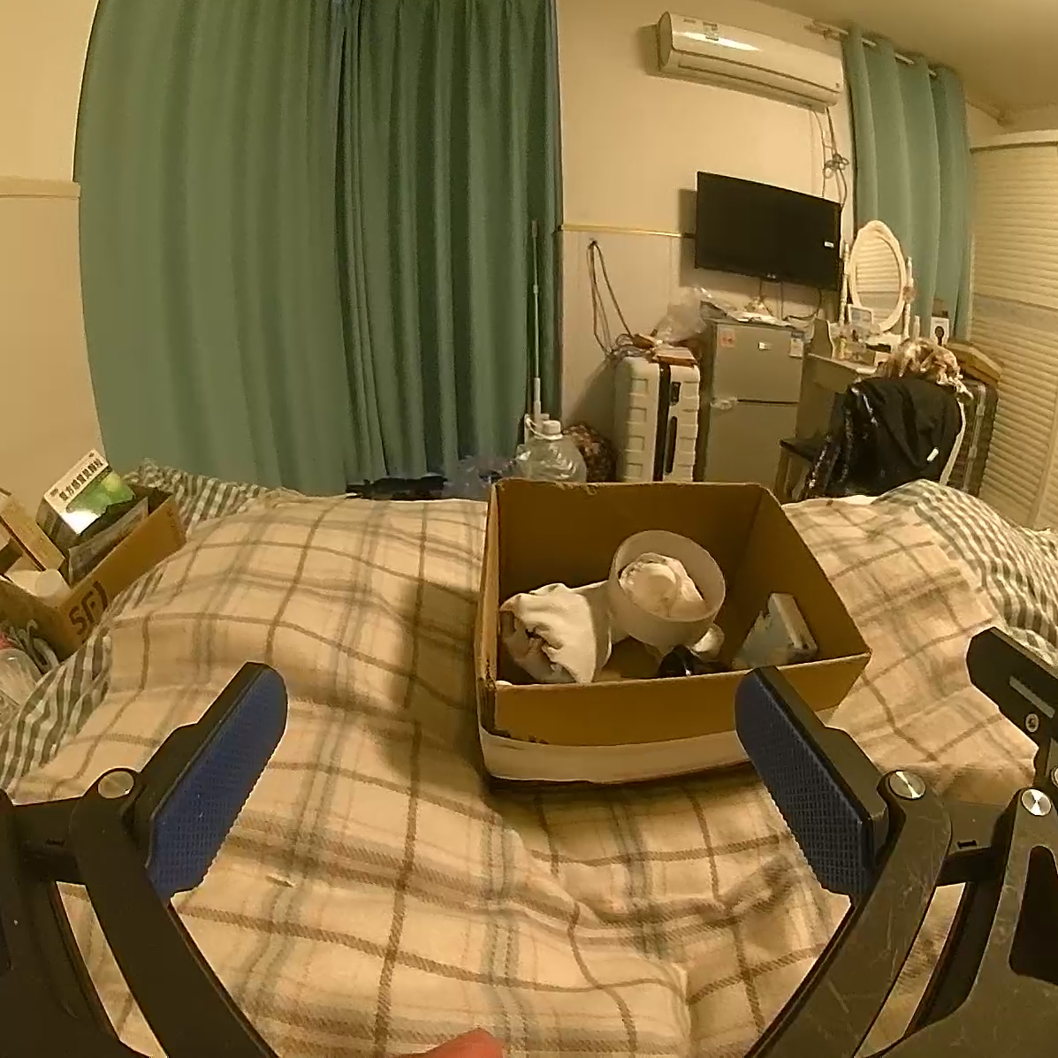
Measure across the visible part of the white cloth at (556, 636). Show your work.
Real size ≈ 7.2 cm
Opposite edges: (509, 652), (611, 619)
Apparent size = sqrt((611 - 509)^2 + (652 - 619)^2) = 107 px
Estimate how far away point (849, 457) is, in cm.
128.7
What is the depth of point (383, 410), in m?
2.325
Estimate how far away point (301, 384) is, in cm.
170.8
